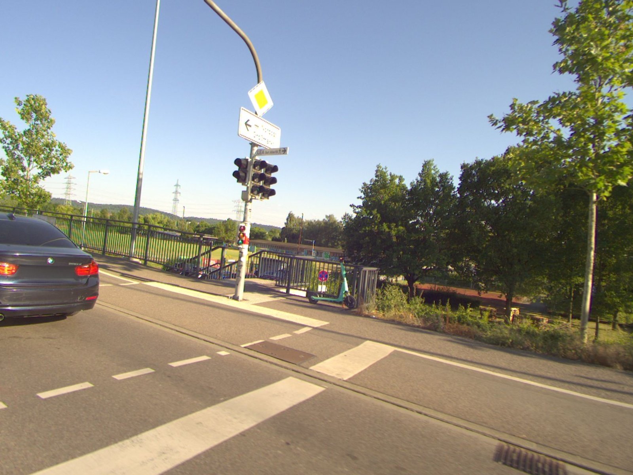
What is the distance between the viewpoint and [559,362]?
22.1ft

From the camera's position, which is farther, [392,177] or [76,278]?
[392,177]

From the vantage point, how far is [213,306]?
26.0ft

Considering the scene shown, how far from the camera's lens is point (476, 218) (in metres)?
30.7

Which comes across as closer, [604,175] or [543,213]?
[604,175]

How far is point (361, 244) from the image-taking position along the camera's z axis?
37.6 meters

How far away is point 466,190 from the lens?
3413 cm

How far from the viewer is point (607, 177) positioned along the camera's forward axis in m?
7.92

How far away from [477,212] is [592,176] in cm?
2620

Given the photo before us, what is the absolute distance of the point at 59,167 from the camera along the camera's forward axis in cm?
2002

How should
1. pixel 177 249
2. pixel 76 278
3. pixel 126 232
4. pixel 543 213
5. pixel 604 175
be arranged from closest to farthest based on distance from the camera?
pixel 76 278 → pixel 604 175 → pixel 177 249 → pixel 126 232 → pixel 543 213

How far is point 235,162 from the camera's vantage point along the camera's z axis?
878 cm

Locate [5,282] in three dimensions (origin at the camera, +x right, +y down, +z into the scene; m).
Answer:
(-3.31, 0.46, 3.94)

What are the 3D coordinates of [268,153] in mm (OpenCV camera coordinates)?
(-1106, -1851, 8930)

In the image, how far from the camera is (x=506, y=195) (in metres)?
31.4

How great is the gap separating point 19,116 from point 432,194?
31.7 meters

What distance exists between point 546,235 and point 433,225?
8.62m

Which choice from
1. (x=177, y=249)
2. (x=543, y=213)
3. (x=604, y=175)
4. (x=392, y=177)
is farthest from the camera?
(x=392, y=177)

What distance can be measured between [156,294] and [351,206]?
30895mm

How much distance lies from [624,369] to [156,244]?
39.6ft

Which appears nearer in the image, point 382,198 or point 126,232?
point 126,232

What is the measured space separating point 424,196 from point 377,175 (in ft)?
14.8

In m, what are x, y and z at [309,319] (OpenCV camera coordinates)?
(-0.14, 1.57, 7.77)
